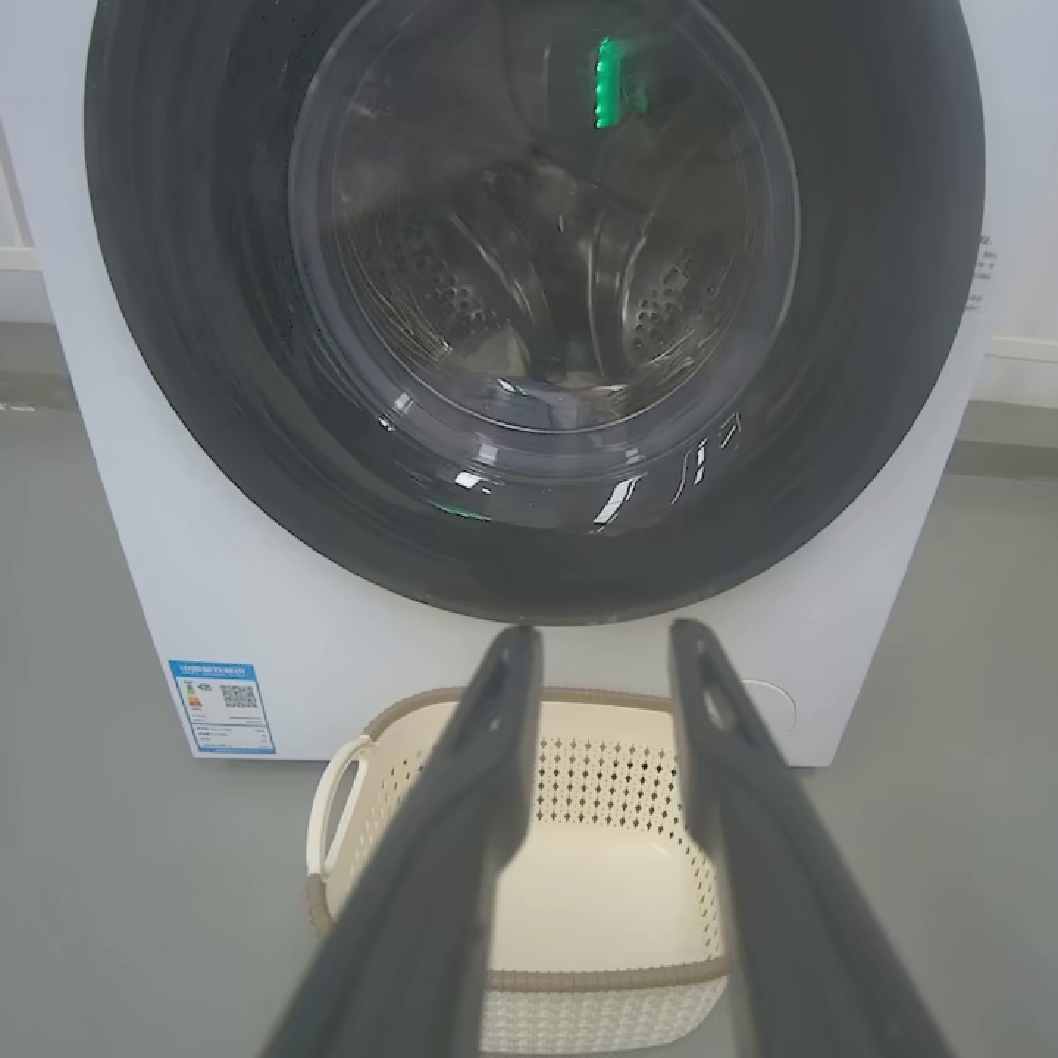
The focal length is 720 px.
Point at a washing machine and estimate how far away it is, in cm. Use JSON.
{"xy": [523, 269], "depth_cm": 46.4}
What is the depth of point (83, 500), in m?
1.021
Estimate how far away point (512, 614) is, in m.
0.518
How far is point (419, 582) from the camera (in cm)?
50.1
